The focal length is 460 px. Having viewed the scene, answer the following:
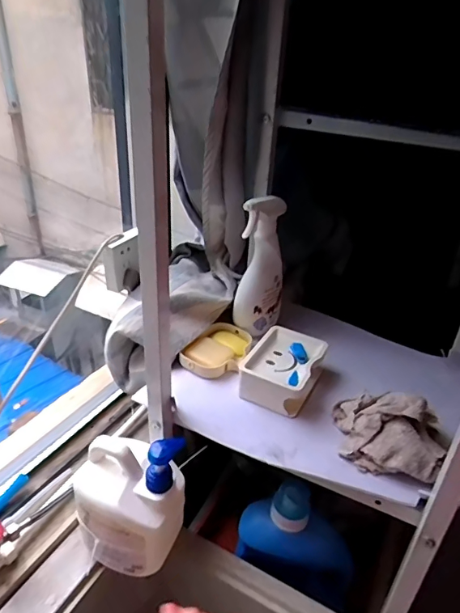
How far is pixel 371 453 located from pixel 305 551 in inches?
9.87

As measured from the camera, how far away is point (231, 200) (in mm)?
778

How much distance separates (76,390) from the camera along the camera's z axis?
980mm

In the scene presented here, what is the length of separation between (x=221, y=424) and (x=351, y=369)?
36.2cm

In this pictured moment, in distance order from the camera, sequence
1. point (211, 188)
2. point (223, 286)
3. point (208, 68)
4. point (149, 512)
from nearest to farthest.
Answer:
point (149, 512) < point (208, 68) < point (211, 188) < point (223, 286)

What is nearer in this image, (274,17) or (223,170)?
(274,17)

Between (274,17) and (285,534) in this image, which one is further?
(285,534)

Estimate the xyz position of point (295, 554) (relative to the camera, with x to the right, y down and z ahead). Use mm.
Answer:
(102, 390, 722)

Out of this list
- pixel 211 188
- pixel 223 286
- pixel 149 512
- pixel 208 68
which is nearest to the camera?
pixel 149 512

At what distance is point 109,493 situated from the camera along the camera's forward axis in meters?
0.610

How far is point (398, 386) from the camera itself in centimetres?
85.7

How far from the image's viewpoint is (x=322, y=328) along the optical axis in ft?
2.988

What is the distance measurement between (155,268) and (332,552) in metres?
0.541

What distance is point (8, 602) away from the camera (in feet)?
2.101

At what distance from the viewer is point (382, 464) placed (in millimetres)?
574

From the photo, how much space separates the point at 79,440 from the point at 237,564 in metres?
0.365

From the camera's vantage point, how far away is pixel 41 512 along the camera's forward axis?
25.54 inches

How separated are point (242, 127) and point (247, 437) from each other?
0.464 metres

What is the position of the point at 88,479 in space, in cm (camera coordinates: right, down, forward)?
(-19.2, 23.6, 62.5)

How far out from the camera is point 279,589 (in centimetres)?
66.9

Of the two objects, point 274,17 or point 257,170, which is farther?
point 257,170

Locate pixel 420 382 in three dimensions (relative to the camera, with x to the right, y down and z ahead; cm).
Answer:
(34.2, 13.7, 82.4)

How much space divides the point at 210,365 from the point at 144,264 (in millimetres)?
256
